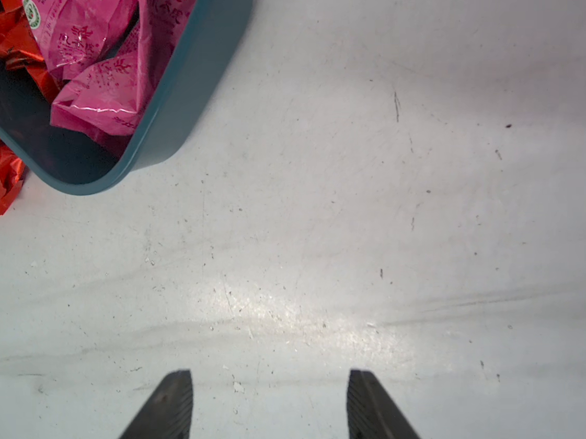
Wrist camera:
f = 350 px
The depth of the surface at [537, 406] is 19.2cm.
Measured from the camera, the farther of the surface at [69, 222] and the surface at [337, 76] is the surface at [69, 222].
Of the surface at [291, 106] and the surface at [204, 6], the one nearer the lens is the surface at [204, 6].
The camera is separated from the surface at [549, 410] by 19.1cm.
